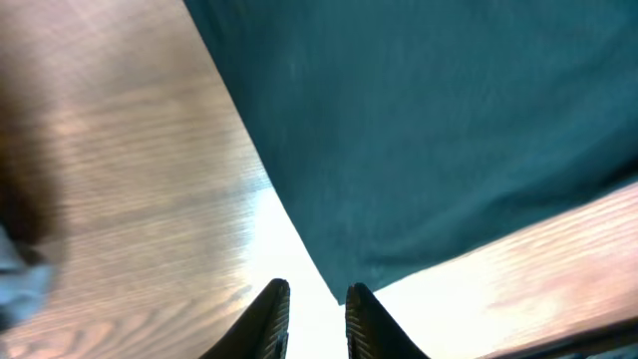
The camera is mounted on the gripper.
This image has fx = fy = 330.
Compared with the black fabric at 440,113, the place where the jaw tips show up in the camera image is lower.
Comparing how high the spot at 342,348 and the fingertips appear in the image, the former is lower.
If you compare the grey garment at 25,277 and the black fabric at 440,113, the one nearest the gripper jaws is the black fabric.
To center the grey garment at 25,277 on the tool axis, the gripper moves 210 mm to the left and 91 mm down.
